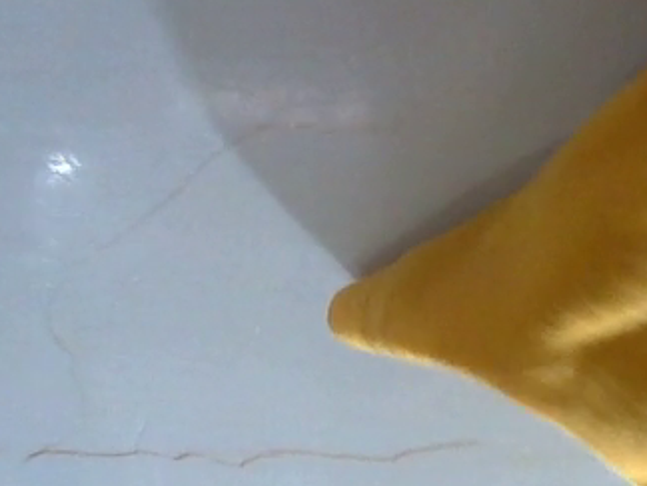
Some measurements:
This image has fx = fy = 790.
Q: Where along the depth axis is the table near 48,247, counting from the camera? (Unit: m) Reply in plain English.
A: The distance from the camera to the table near 48,247 comes out to 0.135 metres.
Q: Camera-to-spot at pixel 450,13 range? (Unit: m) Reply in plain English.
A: The camera sees the spot at pixel 450,13 at a depth of 0.094 metres.
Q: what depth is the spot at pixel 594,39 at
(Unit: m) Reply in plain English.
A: Relative to the camera, the spot at pixel 594,39 sits at a depth of 0.091 metres.
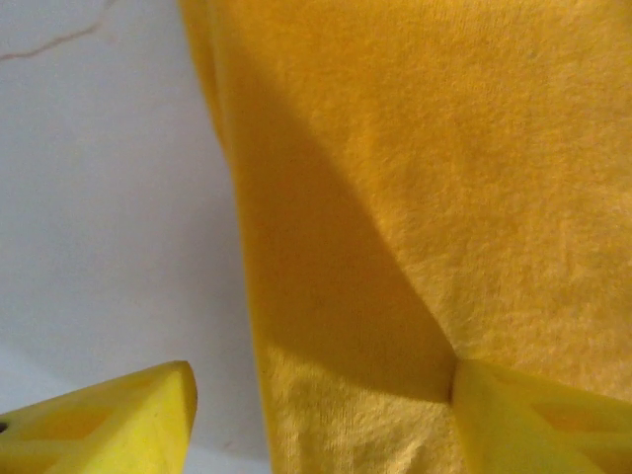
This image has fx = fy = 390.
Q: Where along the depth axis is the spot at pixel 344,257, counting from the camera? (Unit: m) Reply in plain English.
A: The distance from the camera to the spot at pixel 344,257 comes out to 0.094 metres.
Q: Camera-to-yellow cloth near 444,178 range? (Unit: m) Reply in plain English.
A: The camera sees the yellow cloth near 444,178 at a depth of 0.095 metres.
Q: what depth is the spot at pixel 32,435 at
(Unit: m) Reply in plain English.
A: Relative to the camera, the spot at pixel 32,435 sits at a depth of 0.061 metres.
